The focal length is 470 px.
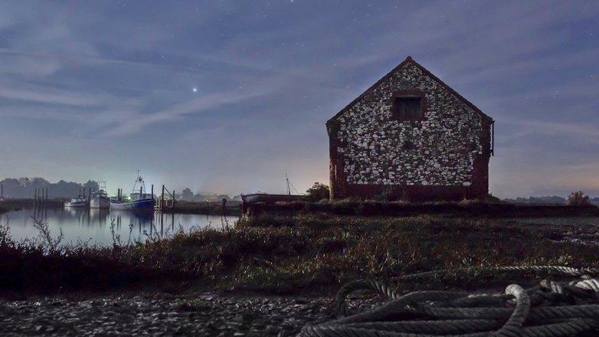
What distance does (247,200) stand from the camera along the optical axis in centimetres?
2187

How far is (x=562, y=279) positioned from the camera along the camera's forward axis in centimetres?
624

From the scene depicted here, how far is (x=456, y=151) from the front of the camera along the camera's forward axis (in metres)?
25.0

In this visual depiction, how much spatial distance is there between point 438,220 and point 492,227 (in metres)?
1.83

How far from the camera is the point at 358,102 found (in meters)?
25.9

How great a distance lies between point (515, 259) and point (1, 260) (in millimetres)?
9129

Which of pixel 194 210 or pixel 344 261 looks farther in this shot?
pixel 194 210

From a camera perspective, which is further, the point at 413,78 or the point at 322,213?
the point at 413,78

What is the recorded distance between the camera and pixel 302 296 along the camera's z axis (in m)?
6.33

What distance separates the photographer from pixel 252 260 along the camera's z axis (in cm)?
981

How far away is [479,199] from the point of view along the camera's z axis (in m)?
23.6

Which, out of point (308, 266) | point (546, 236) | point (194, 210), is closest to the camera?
point (308, 266)

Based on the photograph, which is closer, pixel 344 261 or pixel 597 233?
pixel 344 261

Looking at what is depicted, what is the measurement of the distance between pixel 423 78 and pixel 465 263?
1970 centimetres

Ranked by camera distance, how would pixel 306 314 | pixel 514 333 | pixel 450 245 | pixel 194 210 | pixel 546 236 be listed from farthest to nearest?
pixel 194 210, pixel 546 236, pixel 450 245, pixel 306 314, pixel 514 333

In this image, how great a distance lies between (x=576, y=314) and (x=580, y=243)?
27.1ft

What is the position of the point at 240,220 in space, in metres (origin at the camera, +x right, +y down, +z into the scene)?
(-2.18, 1.93, 17.31)

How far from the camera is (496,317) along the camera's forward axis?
143 inches

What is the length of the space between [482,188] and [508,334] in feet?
75.9

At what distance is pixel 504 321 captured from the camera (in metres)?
3.63

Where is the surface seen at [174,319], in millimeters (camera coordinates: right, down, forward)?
(-1236, 1489, 4664)

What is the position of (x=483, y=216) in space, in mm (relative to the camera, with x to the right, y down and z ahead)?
(7961, 2066, 20126)

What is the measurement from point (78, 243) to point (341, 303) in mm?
8568
